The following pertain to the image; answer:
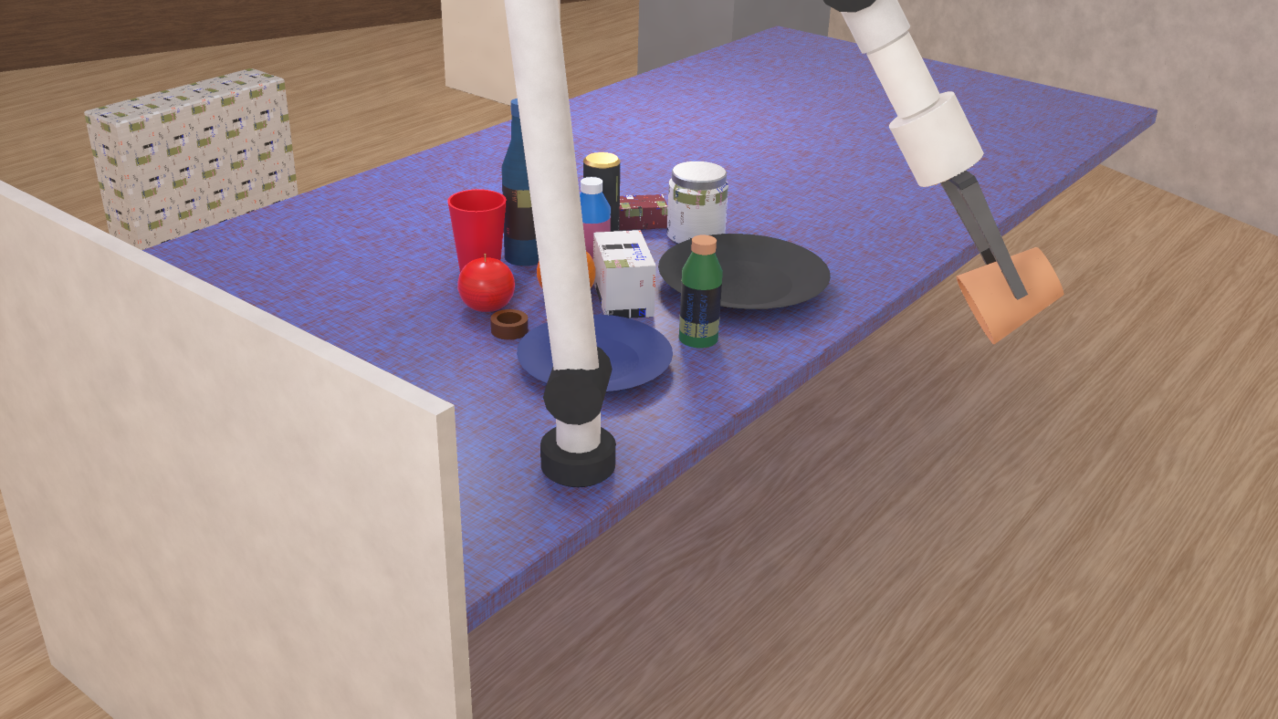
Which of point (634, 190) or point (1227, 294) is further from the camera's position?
point (1227, 294)

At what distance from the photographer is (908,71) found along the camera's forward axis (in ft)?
3.517

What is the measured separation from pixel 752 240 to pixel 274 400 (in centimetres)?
85.4

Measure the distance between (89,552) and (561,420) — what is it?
29.19 inches

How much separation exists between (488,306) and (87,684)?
0.856 metres

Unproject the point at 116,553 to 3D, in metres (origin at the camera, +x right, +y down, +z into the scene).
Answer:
(-0.652, 0.242, 1.528)

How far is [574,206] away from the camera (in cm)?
115.0

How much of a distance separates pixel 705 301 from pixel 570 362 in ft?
1.102

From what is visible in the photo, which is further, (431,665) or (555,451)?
(555,451)

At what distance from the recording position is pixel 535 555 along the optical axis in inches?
46.69

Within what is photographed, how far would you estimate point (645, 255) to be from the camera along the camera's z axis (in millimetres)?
1603

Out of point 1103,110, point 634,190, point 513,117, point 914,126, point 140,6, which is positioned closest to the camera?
point 914,126

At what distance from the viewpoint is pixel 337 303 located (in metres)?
1.625

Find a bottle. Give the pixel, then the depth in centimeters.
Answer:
(700, 295), 150.9 centimeters

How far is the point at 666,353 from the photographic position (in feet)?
4.931

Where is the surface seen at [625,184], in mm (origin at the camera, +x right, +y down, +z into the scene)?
(-22, -287, 2012)

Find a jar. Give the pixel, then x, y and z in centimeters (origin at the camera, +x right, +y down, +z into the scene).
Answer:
(696, 201), at (8.3, -22.8, 176.2)

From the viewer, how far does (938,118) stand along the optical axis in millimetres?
1073

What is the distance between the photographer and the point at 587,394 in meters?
1.228
